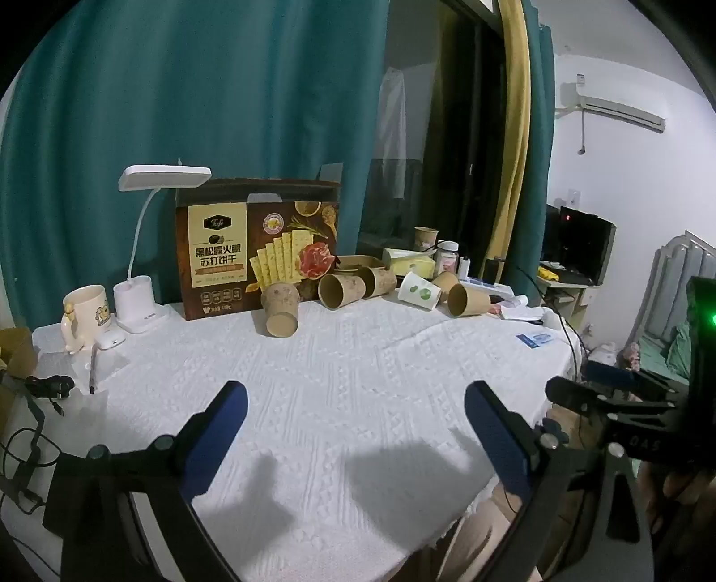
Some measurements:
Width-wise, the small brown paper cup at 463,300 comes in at 6.0 cm.
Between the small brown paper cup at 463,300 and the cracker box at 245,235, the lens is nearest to the cracker box.
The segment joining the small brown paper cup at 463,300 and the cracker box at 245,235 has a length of 46.5 cm.
